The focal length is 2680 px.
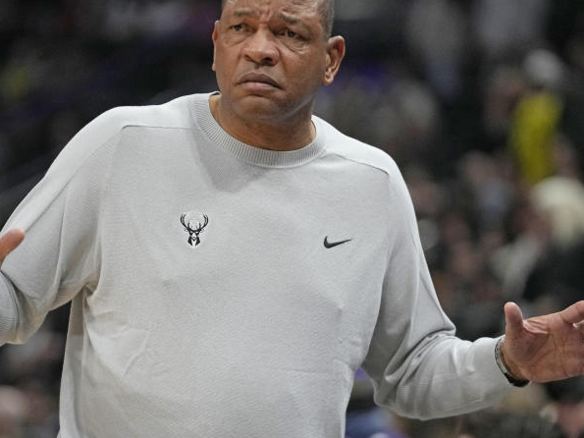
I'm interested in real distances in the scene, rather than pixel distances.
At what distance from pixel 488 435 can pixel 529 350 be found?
64.8 inches

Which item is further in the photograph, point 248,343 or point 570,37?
point 570,37

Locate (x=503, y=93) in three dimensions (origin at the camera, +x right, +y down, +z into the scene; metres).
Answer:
(1.67, -0.99, 21.29)

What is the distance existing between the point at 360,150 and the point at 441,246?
41.1 ft

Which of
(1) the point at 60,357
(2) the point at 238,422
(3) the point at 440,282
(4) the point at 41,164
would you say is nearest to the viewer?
(2) the point at 238,422

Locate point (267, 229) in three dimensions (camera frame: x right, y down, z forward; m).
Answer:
(-0.05, 0.02, 5.70)

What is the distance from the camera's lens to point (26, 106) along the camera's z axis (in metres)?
29.8

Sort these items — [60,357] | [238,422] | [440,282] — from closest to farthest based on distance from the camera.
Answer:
[238,422] < [440,282] < [60,357]

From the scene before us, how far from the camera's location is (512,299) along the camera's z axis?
1607 centimetres

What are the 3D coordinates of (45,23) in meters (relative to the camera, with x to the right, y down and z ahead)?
(-2.97, -2.36, 32.25)

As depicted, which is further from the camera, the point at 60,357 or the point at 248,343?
the point at 60,357

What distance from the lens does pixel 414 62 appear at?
24579 mm

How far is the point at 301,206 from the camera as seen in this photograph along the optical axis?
19.1ft

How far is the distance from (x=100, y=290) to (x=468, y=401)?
880 mm

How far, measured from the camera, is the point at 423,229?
63.6 feet

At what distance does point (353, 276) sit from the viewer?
581 centimetres

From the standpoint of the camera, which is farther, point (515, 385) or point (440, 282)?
point (440, 282)

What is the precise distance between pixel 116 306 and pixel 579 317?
979 millimetres

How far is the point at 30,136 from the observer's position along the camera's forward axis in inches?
1136

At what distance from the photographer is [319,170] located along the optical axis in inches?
236

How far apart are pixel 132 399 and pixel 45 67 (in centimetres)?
2553

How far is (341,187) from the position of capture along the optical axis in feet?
19.6

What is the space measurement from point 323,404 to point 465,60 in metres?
18.8
